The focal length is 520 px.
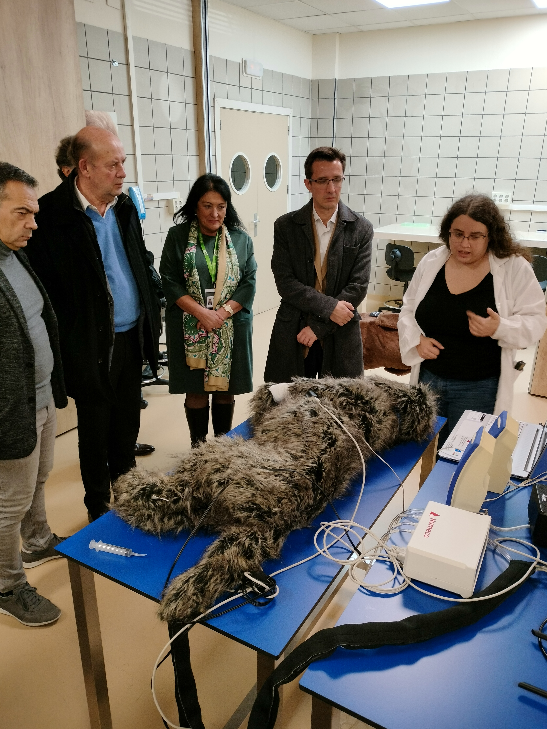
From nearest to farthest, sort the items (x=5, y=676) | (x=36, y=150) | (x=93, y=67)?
(x=5, y=676), (x=36, y=150), (x=93, y=67)

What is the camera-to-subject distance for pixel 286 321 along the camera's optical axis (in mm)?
2424

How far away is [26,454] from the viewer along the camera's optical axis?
5.29ft

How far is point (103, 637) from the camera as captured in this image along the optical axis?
1799 millimetres

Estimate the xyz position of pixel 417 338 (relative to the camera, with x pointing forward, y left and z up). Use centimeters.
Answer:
(202, -56, 10)

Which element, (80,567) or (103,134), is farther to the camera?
(103,134)

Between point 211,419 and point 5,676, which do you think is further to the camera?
point 211,419

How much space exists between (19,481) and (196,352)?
3.24 ft

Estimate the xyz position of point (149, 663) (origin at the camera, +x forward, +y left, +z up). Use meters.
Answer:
(1.71, 0.41, -0.99)

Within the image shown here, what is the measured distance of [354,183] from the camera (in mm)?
6214

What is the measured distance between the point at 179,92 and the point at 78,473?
3050mm

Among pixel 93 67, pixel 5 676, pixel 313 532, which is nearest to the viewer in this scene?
pixel 313 532

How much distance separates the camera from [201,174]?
455cm

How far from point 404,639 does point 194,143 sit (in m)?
4.29

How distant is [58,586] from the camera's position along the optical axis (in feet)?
6.61

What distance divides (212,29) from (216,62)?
0.24 meters

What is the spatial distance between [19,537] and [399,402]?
1.48 metres

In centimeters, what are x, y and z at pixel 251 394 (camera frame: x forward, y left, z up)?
(381, 16, -22)

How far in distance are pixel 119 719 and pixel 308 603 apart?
2.98 feet

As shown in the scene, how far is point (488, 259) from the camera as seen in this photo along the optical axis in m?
1.90

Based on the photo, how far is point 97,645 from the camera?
134 centimetres

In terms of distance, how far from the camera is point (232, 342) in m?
2.49

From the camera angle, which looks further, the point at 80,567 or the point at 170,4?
the point at 170,4
